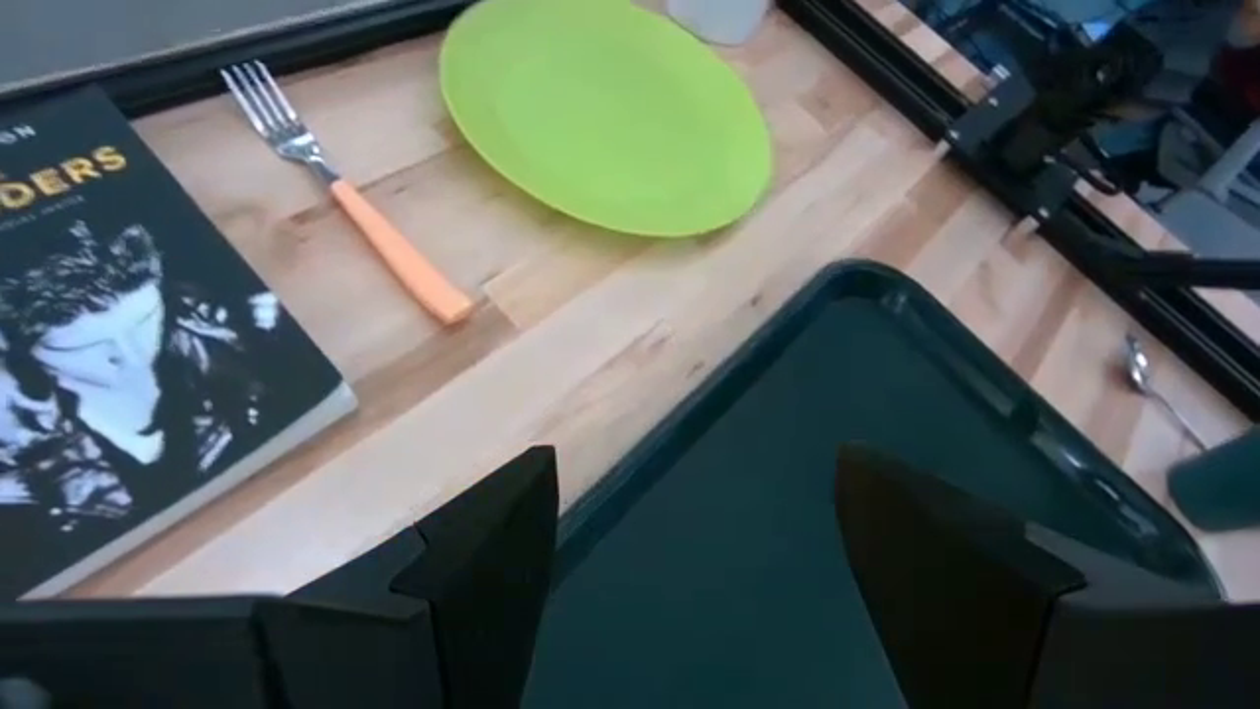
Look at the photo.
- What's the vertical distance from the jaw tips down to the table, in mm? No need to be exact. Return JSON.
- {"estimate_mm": 222}
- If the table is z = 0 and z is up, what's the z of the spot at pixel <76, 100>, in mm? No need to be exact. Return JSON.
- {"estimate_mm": 25}
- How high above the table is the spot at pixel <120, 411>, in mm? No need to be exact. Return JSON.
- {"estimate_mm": 15}
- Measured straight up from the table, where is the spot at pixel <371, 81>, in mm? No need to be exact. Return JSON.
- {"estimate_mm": 0}
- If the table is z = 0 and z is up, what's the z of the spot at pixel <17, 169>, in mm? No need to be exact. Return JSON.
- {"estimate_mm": 20}
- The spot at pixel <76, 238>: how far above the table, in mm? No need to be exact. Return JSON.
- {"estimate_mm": 19}
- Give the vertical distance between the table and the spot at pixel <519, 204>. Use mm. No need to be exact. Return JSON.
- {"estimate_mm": 0}
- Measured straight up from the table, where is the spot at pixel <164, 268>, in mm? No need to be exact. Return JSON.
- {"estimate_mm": 23}
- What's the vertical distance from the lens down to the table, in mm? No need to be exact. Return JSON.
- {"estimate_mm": 317}
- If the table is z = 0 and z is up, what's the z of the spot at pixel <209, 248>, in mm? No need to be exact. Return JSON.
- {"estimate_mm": 28}
